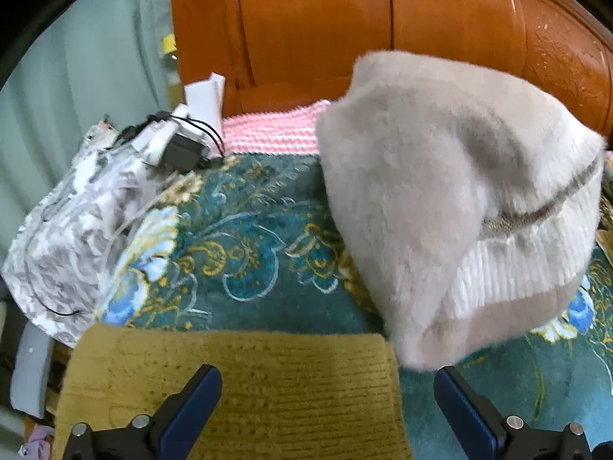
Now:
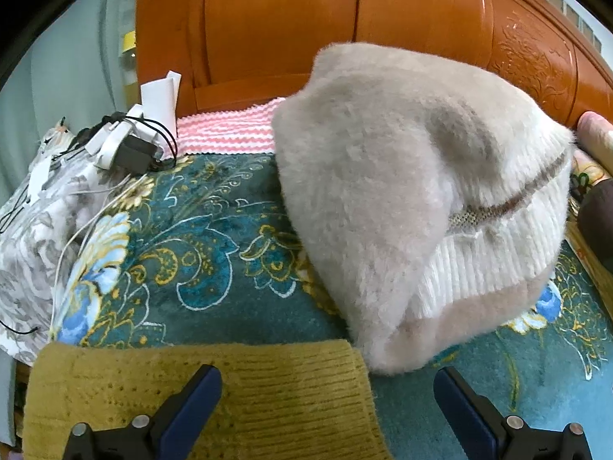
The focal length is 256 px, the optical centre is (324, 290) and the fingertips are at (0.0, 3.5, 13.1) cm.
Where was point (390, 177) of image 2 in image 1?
[424, 184]
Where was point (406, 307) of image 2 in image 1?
[438, 307]
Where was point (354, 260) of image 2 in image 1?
[391, 260]
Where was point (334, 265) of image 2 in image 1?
[372, 265]
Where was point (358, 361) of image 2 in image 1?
[389, 355]
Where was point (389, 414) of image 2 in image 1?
[416, 410]
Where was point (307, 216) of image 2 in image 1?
[349, 217]
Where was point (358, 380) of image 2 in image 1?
[387, 372]
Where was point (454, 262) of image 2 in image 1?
[487, 267]
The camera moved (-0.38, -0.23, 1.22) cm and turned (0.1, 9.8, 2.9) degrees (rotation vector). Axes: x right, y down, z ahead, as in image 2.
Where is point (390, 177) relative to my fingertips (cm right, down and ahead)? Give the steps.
Match in image 1: (424, 184)
Lens distortion: too large to triangulate
Estimated depth ≈ 11.9 cm
Right of the camera ≈ 3.3 cm
Down from the camera ≈ -5.8 cm
Offset = (right, down, depth) - fingertips = (3.3, -5.8, 11.9) - (0.0, 3.5, 13.1) = (3.3, -9.3, -1.2) cm
Between the fingers? no
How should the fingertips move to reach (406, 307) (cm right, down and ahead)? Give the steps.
Match in image 1: (438, 307)
Lens distortion: too large to triangulate
Estimated depth ≈ 15.6 cm
Right of the camera = (x - centre x) * depth / focal length = (406 - 324) * 15.6 / 256 = 5.0 cm
Down from the camera = (y - centre y) * depth / focal length = (307 - 290) * 15.6 / 256 = 1.0 cm
Offset = (right, down, depth) - fingertips = (5.0, 1.0, 15.6) - (0.0, 3.5, 13.1) = (5.0, -2.5, 2.5) cm
Between the fingers? no
